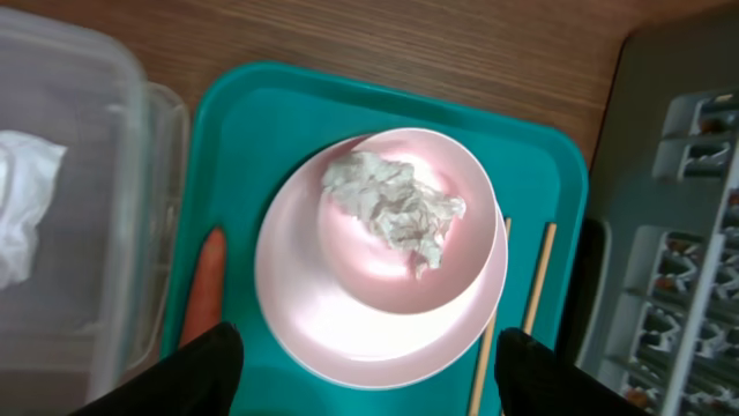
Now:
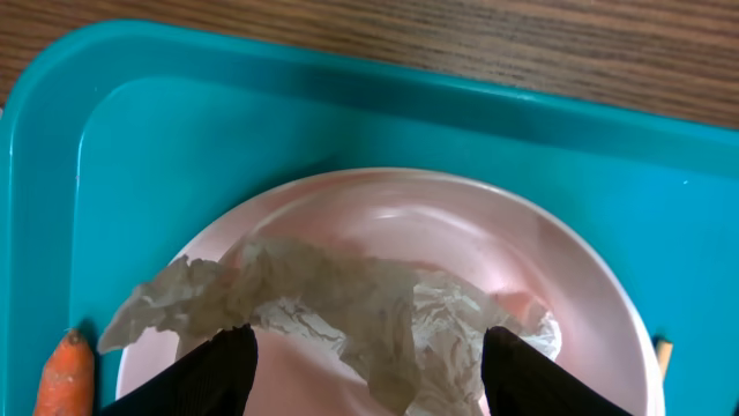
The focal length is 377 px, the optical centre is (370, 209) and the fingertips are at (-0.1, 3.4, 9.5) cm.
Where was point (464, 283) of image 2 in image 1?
[425, 185]
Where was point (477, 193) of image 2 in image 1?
[433, 138]
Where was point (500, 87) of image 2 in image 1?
[421, 96]
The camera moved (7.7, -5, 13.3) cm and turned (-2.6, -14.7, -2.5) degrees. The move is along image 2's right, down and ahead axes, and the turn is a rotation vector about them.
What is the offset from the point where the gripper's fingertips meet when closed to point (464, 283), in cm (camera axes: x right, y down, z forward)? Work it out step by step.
In image 1: (425, 185)
Lens distortion: small
Corrected for the turn = (425, 185) rotated by (2.6, 14.7, 2.5) degrees = (532, 170)
Parallax in y = 170 - 283 = -113 px
Pixels from centre = 170 - 209 = -39 px
Depth = (focal length * move down - pixels from centre * move ahead) / parallax = (377 * (-5) - (-39) * 13.3) / (-113) = (-1885 - (-518.7)) / (-113) = -1366.3 / (-113) = 12.1 cm
Right of the camera = (x - centre x) * depth / focal length = (464 - 370) * 12.1 / 377 = 3.0 cm
Down from the camera = (y - centre y) * depth / focal length = (283 - 209) * 12.1 / 377 = 2.4 cm
Offset = (right, down, depth) - fingertips = (3.0, 2.4, 12.1) - (-0.1, 3.4, 9.5) = (3.1, -1.0, 2.6) cm
If I closed now, would that point be between the fingertips? no
